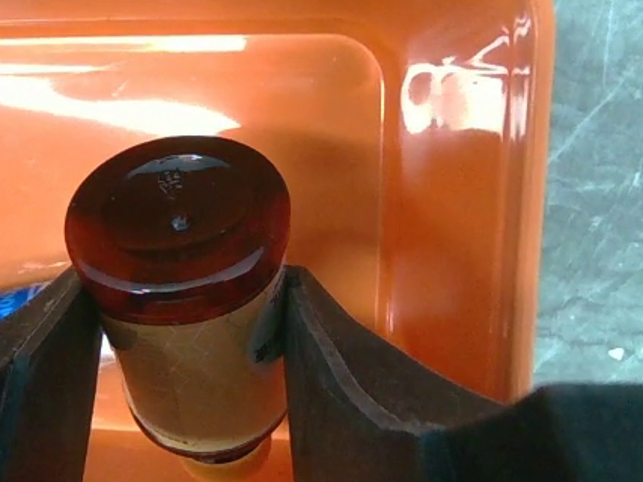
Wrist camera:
1. Depth of the spot at pixel x=103, y=98 from the viewer?
about 8.5 inches
2. From where this photo was taken, how far away is the brown bottle at x=178, y=228?
about 4.8 inches
3. The spot at pixel x=524, y=2 is it farther from camera than the spot at pixel x=280, y=342? (yes/no)
no
4. The brown bottle at x=178, y=228 and the spot at pixel x=565, y=341: distance?
about 6.5 inches
5. Work out how far the spot at pixel x=565, y=341 is from the camera's viewpoint.
about 9.5 inches
6. What is the distance between the spot at pixel x=377, y=327 and the spot at pixel x=103, y=98, measured point to point?
about 4.9 inches
7. farther from camera: the spot at pixel x=414, y=104 than the spot at pixel x=377, y=327? (yes/no)
no
